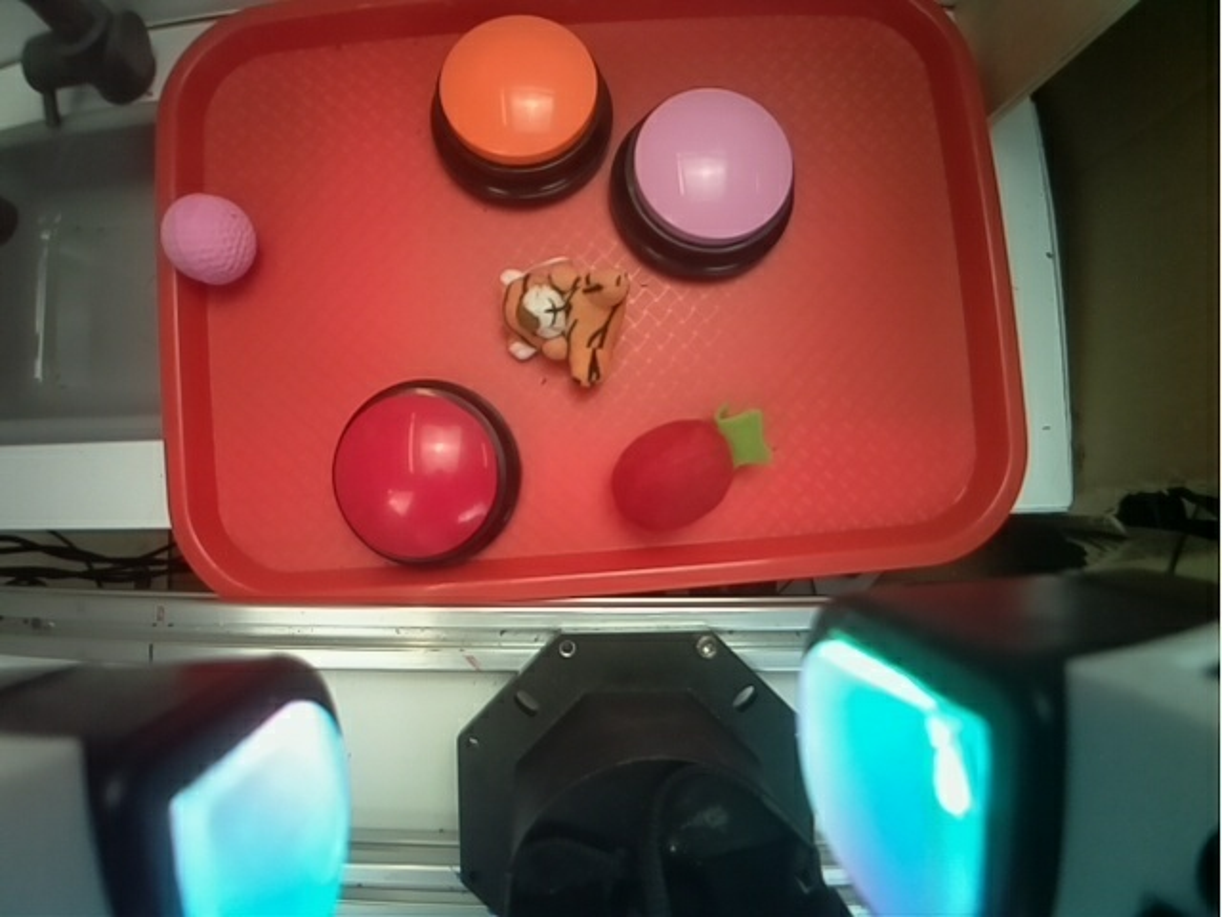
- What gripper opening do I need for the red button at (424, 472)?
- 8.2 centimeters
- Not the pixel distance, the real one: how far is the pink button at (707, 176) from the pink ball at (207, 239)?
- 22.5 centimeters
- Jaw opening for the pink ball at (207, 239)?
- 4.1 centimeters
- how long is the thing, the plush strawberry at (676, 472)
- 7.1 centimeters
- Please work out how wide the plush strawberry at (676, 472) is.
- 4.2 centimeters
